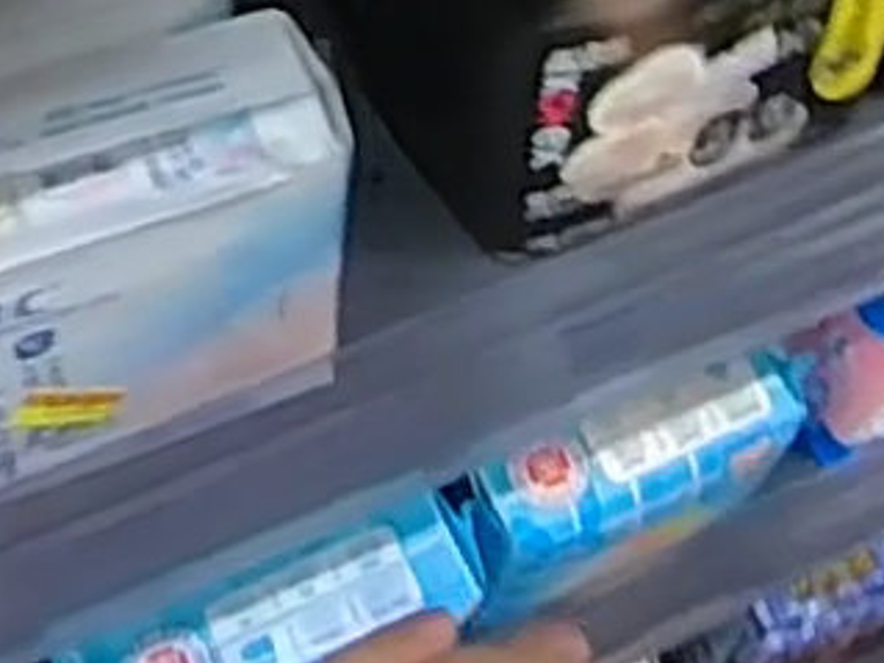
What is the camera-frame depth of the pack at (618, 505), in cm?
57.1
